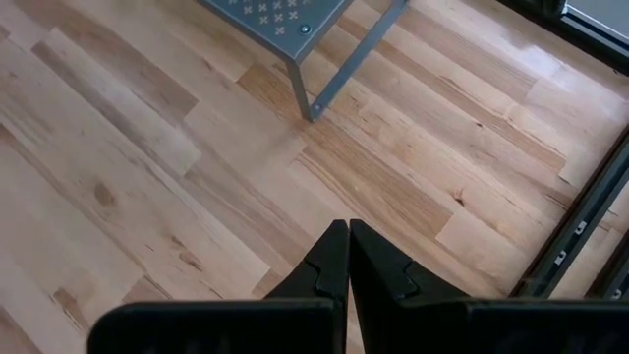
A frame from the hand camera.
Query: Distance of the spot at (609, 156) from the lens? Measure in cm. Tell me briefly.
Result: Measured from the camera, the spot at (609, 156) is 33.3 centimeters away.
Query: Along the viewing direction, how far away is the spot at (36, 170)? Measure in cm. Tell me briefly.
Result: The z-distance from the camera to the spot at (36, 170) is 37.7 centimeters.
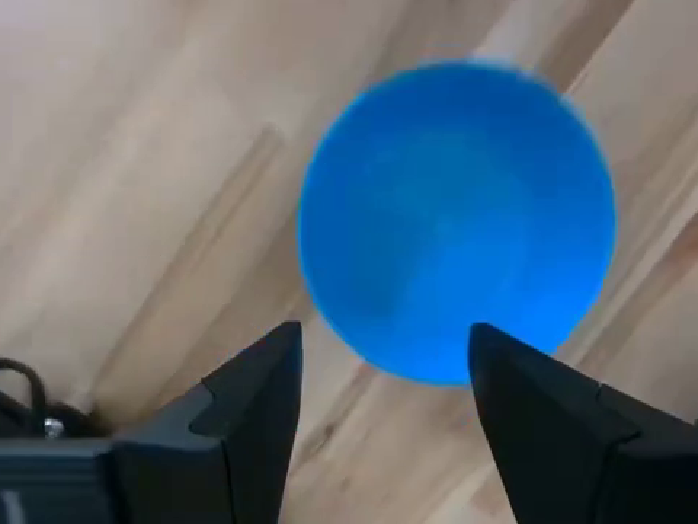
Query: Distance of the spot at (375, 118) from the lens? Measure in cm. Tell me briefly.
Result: Measured from the camera, the spot at (375, 118) is 18.2 centimeters away.
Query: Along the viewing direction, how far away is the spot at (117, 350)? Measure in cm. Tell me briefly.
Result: The z-distance from the camera to the spot at (117, 350) is 21.7 centimeters.
